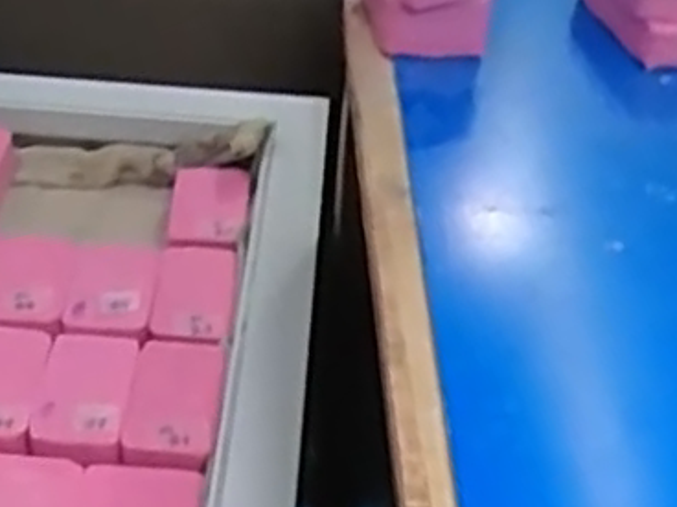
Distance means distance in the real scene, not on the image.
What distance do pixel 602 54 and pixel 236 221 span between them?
0.240 meters

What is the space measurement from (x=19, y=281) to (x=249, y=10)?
352mm

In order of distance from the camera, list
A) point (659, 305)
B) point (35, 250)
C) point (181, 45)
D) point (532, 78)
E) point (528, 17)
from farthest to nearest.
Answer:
point (181, 45) > point (35, 250) > point (528, 17) > point (532, 78) > point (659, 305)

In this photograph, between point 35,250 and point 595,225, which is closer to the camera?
point 595,225

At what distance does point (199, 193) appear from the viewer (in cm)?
69.1

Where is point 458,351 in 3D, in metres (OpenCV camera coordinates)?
(0.036, 0.030, 0.347)

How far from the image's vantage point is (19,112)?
71.3 cm

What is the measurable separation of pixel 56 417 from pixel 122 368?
0.044 m

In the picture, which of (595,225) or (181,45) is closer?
(595,225)

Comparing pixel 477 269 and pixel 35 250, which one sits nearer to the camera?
pixel 477 269

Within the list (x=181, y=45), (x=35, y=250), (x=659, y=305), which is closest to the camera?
(x=659, y=305)

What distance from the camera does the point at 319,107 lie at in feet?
2.440

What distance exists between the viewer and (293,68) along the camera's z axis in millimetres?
924

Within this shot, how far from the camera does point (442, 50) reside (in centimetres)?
48.4

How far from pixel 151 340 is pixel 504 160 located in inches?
9.25

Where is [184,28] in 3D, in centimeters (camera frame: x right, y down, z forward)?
(-12.1, -17.8, 88.2)

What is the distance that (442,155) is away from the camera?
0.431m

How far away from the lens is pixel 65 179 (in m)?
0.718

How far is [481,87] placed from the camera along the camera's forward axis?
1.558 feet

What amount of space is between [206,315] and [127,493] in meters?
0.114

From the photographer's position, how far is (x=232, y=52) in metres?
0.905

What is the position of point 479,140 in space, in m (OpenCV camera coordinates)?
(0.053, -0.043, 0.439)

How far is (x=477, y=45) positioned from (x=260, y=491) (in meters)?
0.216
